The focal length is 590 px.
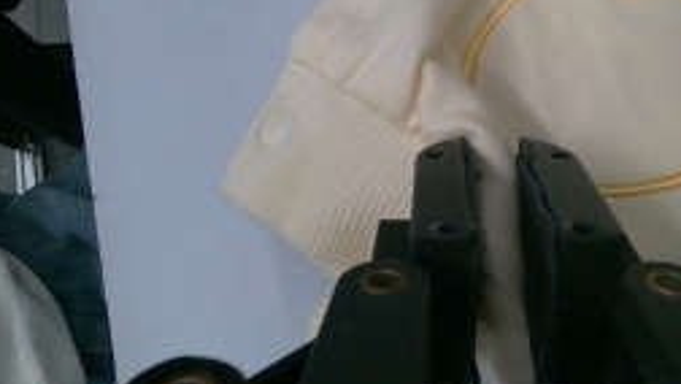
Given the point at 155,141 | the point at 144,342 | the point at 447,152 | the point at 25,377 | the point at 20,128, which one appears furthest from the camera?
the point at 20,128

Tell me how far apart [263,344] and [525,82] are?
3.79 inches

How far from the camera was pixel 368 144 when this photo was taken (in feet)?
0.328

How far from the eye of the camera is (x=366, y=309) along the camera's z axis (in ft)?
0.211

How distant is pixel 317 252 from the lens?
104 millimetres

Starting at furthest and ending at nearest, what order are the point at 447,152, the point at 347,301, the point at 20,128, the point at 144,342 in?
the point at 20,128
the point at 144,342
the point at 447,152
the point at 347,301

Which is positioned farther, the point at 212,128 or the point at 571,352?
the point at 212,128

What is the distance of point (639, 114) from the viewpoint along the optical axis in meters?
0.089

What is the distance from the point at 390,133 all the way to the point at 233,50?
120 millimetres

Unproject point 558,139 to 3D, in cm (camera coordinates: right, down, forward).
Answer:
(3.8, -0.9, 9.7)

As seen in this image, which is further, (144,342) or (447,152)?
(144,342)

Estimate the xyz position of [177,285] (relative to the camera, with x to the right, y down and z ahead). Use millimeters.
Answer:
(-47, 27, 183)

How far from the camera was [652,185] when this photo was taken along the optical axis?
0.282ft

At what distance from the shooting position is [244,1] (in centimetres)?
20.8

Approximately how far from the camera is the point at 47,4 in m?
1.443

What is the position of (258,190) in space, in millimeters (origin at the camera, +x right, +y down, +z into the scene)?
(-16, 0, 121)

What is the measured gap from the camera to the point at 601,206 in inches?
2.88

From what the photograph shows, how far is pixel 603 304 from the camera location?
68mm

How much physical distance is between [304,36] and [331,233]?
0.162 feet

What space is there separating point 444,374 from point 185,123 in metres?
0.152

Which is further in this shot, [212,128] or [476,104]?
[212,128]

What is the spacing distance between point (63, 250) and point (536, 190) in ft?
0.941
